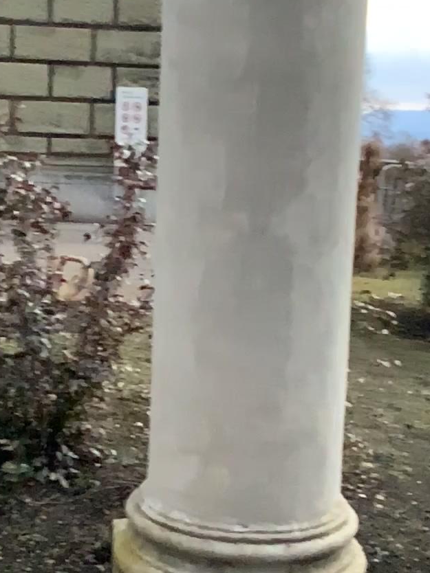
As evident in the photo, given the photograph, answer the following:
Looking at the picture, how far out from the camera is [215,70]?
2.67 m

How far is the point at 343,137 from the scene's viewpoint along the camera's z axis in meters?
2.78

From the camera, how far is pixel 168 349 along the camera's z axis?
9.20 ft

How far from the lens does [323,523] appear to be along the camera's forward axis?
292 cm

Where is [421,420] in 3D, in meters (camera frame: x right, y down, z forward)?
(0.91, 0.60, 4.87)

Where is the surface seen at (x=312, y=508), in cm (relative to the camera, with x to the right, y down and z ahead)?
(26, 59, 288)

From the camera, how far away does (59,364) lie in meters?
3.96

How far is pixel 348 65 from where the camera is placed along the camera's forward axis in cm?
277

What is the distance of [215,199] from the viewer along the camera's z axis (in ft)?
8.84

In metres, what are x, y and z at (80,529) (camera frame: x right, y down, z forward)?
(-0.44, 0.80, 3.54)

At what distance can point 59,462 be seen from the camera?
3.93 m

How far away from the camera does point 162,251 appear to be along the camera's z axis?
9.08 ft
